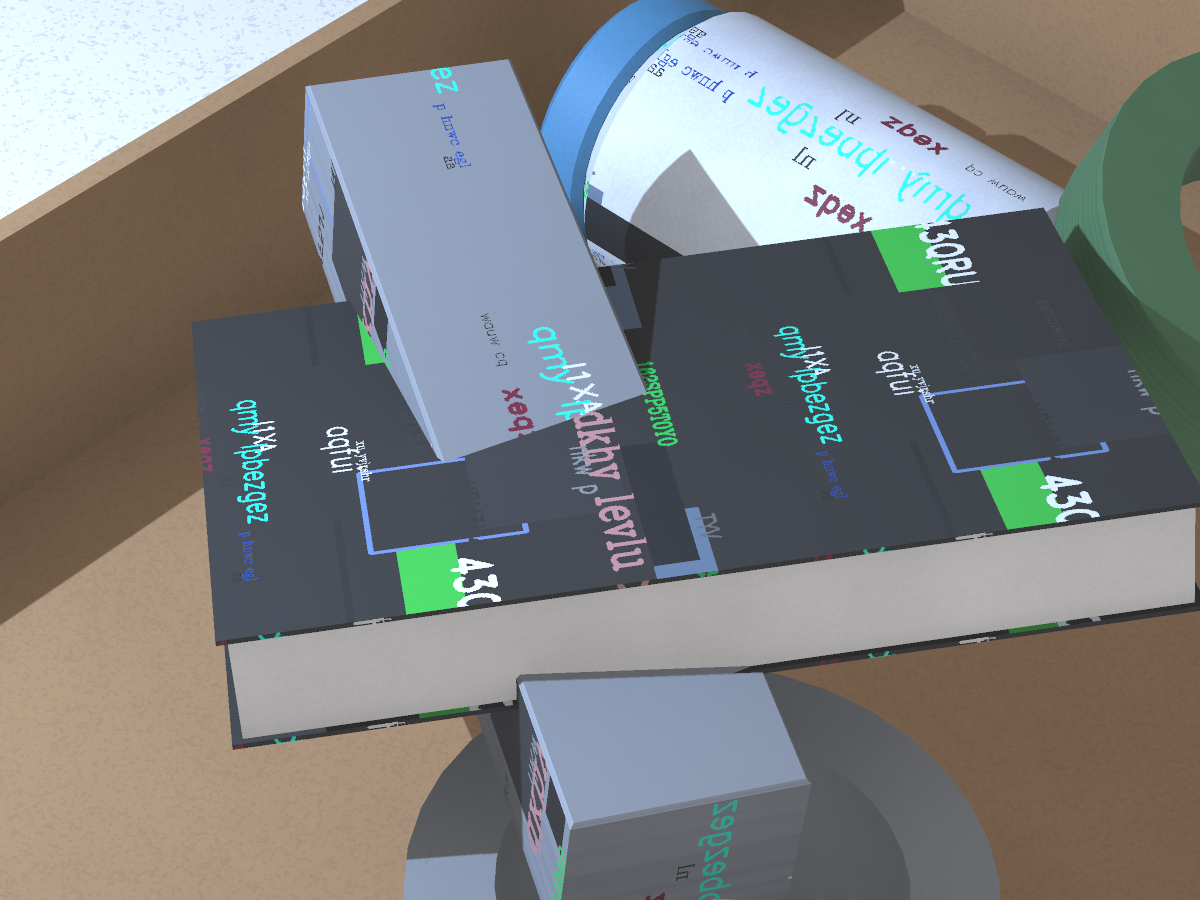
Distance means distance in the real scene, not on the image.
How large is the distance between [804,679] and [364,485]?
5.14 inches

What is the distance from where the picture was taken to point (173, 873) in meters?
0.698

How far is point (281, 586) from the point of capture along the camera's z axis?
62.6cm

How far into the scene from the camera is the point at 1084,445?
0.646m

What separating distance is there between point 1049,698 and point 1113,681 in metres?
0.015

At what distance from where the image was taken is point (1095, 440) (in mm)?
647

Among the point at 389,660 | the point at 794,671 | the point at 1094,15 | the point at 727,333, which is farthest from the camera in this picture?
the point at 1094,15

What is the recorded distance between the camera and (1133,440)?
25.43 inches

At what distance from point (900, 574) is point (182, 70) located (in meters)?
0.329

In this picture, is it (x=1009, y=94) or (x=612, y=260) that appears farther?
(x=1009, y=94)

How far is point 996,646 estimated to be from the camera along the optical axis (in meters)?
0.751

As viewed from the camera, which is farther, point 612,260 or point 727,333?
point 612,260

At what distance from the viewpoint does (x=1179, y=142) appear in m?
0.742

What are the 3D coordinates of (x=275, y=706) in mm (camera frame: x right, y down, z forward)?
(-58, 45, 622)

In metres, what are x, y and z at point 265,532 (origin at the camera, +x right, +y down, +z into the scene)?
(-0.061, 0.015, 0.642)

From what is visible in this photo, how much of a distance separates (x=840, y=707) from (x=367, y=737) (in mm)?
109

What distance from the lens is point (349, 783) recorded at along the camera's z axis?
0.716 m

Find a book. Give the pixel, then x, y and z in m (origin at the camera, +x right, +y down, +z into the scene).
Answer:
(698, 498), at (0.018, 0.009, 0.640)
